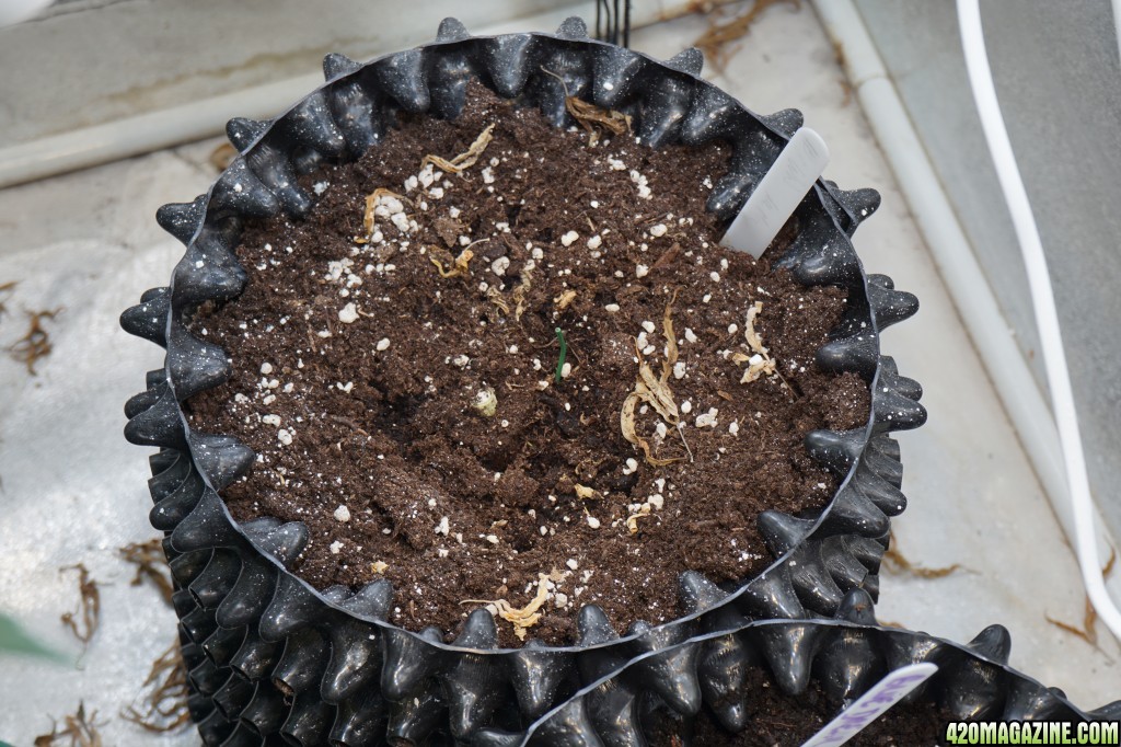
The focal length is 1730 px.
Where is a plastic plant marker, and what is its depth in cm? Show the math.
Location: (873, 704)
Edge pixels: (801, 746), (931, 663)
Size in the image = √((931 - 801)² + (746 - 663)²) = 154 px
Physical size ≈ 5.6 cm
Distance from the camera = focal length × physical size / size in the image = 1730 × 5.6 / 154 = 62.9 cm
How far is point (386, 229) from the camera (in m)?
0.82
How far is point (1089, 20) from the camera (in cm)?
89.0
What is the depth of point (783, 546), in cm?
73.4
